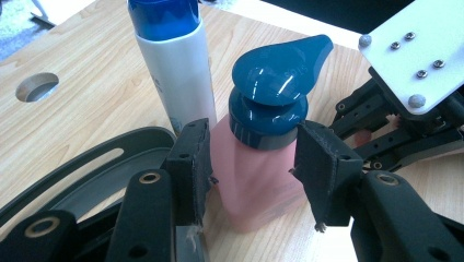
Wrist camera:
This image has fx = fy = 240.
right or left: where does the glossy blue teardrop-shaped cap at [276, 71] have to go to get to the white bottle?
left

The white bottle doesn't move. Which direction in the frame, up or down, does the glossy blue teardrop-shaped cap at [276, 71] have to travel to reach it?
up

